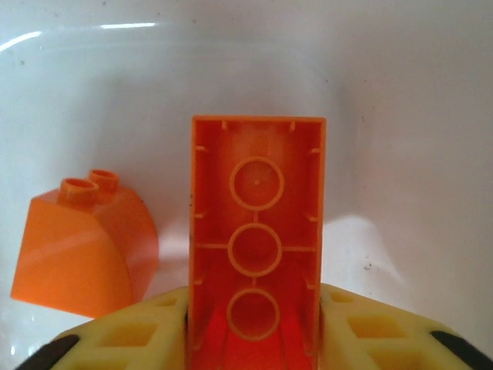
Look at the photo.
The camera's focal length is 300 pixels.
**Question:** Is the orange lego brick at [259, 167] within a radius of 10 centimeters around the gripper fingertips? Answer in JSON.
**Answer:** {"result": true}

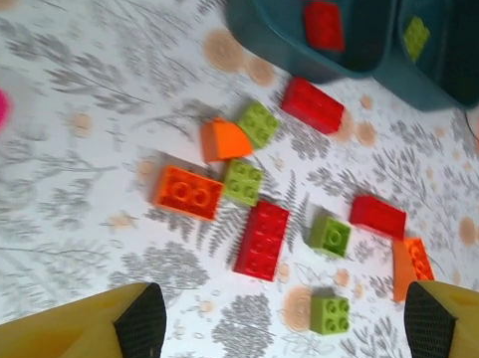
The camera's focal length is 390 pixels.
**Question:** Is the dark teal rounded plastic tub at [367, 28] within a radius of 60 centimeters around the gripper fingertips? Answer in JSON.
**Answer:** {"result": true}

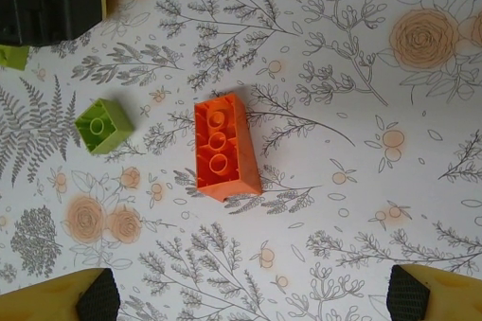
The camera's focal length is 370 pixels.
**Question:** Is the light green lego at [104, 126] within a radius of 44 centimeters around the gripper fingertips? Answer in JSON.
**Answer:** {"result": true}

